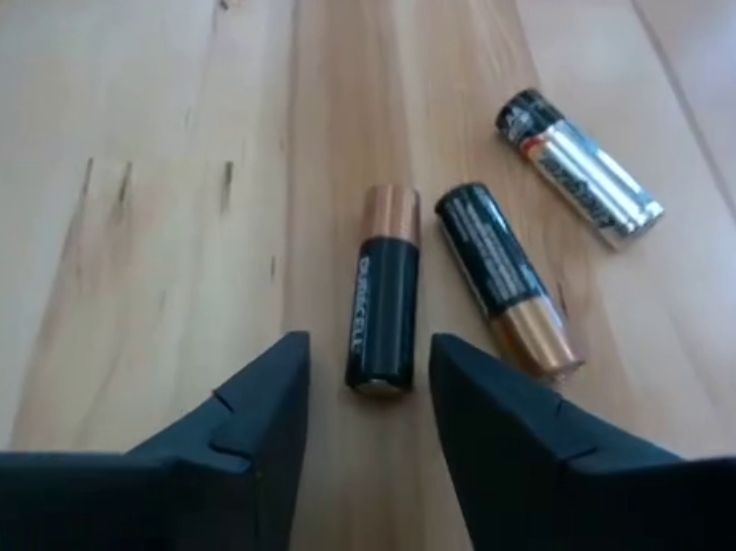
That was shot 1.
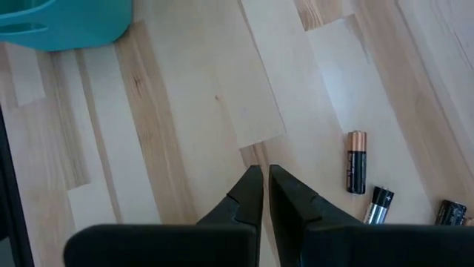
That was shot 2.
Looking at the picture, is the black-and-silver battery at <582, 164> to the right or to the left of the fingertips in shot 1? right
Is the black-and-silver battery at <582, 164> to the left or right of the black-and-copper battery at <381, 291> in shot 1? right
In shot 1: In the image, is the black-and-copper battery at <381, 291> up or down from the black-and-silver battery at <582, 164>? down
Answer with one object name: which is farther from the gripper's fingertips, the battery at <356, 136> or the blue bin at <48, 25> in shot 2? the blue bin
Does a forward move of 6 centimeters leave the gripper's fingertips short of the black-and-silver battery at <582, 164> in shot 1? no
